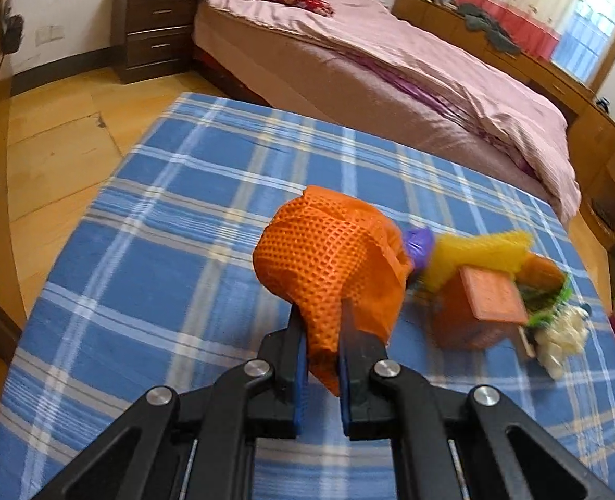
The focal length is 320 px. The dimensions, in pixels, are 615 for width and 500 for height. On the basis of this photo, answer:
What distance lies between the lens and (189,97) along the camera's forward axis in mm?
321

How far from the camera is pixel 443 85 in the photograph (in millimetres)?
804

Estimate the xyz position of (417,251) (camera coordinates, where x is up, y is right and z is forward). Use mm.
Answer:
(-2, 74, 208)

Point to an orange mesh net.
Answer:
(325,266)

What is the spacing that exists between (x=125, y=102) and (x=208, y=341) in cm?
151.0

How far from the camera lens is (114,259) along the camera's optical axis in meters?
0.178

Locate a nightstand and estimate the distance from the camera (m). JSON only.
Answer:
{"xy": [153, 32], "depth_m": 1.186}

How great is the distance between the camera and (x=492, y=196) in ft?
1.172

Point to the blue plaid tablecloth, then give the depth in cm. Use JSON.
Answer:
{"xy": [164, 255], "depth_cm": 19.2}

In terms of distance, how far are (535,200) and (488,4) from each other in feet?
11.153

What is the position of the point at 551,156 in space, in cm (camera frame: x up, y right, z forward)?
(24.1, 65.9, 65.6)

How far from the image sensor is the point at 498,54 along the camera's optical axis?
7.302 feet

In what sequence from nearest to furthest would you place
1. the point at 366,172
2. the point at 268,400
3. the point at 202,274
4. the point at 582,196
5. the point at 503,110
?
1. the point at 268,400
2. the point at 202,274
3. the point at 366,172
4. the point at 503,110
5. the point at 582,196

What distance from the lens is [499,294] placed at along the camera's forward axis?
184mm

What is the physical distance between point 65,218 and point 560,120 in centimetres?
237.7

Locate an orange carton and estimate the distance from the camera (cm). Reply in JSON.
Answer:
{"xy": [481, 308], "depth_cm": 17.3}

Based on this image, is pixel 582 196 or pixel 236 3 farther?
pixel 582 196

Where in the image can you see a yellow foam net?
(471, 253)

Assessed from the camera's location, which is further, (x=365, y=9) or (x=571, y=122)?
(x=571, y=122)

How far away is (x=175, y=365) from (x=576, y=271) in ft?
1.483

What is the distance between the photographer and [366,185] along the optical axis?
296 millimetres

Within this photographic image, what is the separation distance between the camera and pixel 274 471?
0.130 m
